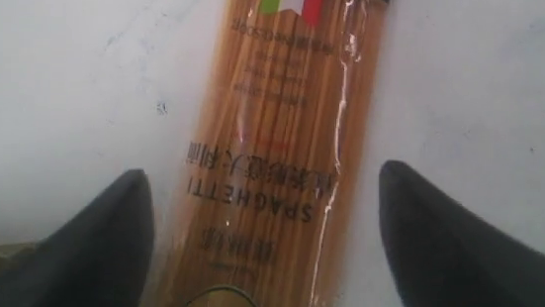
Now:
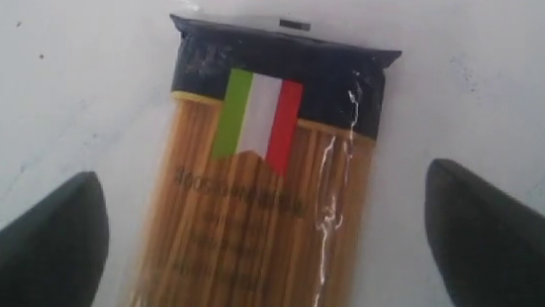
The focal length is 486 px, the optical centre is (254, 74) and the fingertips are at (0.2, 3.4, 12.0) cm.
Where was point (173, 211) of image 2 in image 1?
[233, 49]
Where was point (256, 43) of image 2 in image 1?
out of view
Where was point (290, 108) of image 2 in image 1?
out of view
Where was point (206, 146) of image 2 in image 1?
[255, 5]
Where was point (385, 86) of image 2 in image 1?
out of view
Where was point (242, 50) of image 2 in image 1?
out of view
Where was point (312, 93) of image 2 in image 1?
out of view
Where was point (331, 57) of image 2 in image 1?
out of view
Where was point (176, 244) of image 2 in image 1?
[236, 72]
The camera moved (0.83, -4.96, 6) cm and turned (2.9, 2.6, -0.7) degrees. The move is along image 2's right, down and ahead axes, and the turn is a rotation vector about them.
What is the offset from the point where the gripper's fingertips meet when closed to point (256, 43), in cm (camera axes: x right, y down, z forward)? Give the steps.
Match in image 1: out of view, so can't triangulate
Depth ≈ 20.0 cm
Right of the camera = (x - centre x) · depth / focal length = (256 - 254) · 20.0 / 486 = 0.1 cm
Down from the camera = (y - centre y) · depth / focal length = (43 - 74) · 20.0 / 486 = -1.3 cm
Offset = (right, down, depth) - fingertips = (0.1, -1.3, 20.0) - (0.2, 3.4, 12.0) = (-0.1, -4.7, 8.0) cm
Would closing now pinch that exact spot? no
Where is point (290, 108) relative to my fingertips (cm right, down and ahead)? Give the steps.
Match in image 1: out of view, so can't triangulate
Depth ≈ 18.9 cm
Right of the camera = (x - centre x) · depth / focal length = (290 - 254) · 18.9 / 486 = 1.4 cm
Down from the camera = (y - centre y) · depth / focal length = (108 - 74) · 18.9 / 486 = 1.3 cm
Offset = (right, down, depth) - fingertips = (1.4, 1.3, 18.9) - (0.2, 3.4, 12.0) = (1.2, -2.1, 6.9) cm
Would closing now pinch that exact spot? no
